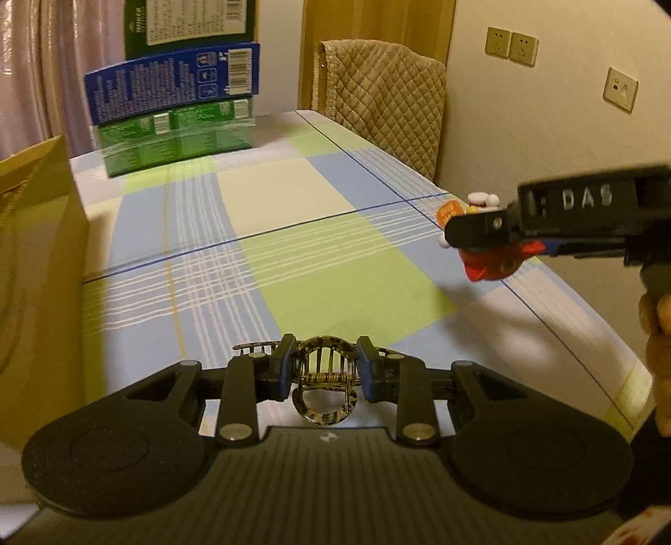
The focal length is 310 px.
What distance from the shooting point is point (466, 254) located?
0.550 ft

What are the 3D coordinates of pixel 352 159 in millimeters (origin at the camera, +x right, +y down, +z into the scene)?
(41, -176, 497)

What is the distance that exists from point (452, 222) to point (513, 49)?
83.5cm

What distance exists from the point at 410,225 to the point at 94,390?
0.360m

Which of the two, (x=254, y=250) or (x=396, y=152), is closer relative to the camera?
(x=254, y=250)

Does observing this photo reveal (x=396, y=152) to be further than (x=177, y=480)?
Yes

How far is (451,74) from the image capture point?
2.661ft

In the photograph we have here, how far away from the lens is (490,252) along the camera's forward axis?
0.509ft

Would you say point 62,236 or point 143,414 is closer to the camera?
point 143,414

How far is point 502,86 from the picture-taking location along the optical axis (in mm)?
679

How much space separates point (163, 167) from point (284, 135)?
239 mm

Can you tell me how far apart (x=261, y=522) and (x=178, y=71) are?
0.513 m

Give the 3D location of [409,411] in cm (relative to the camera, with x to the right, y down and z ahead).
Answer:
(2.0, 3.6, 6.8)

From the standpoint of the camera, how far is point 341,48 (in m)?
0.597

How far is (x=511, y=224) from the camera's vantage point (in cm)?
12.4

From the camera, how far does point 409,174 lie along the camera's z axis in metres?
0.472

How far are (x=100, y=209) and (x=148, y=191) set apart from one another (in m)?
0.078

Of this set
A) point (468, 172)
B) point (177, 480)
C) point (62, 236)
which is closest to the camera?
point (177, 480)

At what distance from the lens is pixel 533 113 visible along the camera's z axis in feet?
2.070

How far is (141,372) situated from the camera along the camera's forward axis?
19.2 centimetres

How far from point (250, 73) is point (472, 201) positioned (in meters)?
0.408

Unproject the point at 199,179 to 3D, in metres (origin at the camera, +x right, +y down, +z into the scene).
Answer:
(-0.186, -0.125, 0.416)

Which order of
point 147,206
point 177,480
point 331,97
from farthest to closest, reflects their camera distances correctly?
point 331,97
point 147,206
point 177,480
